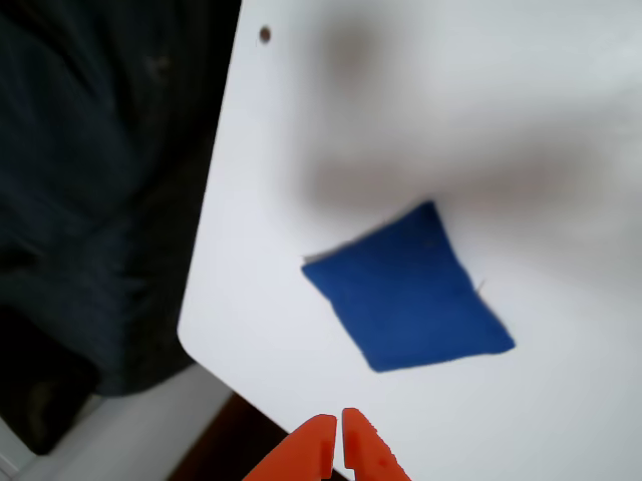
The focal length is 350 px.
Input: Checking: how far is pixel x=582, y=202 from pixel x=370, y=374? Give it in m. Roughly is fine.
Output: My estimate is 0.19 metres.
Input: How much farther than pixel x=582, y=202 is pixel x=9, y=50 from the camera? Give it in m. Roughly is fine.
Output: By about 0.11 metres.
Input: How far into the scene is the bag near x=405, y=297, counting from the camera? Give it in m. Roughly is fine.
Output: Looks like 0.25 metres.
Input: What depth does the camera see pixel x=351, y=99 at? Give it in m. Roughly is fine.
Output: Close to 0.21 metres.
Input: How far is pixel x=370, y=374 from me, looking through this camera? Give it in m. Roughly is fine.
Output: Its depth is about 0.29 metres.
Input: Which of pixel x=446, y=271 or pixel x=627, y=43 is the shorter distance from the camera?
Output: I'd say pixel x=627, y=43.
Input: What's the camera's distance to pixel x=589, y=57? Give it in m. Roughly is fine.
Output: About 0.15 metres from the camera.
